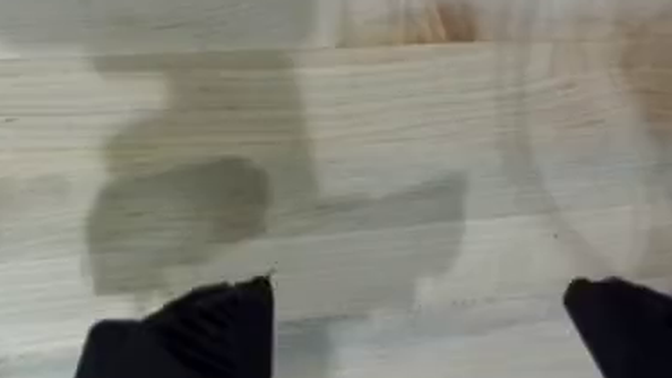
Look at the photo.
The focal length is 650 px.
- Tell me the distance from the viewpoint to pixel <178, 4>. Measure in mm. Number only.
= 297
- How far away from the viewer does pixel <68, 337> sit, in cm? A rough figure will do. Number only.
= 31
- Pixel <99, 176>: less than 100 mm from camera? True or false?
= False
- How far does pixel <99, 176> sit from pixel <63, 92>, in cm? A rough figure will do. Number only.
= 4
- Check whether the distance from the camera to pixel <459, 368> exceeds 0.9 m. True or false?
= False
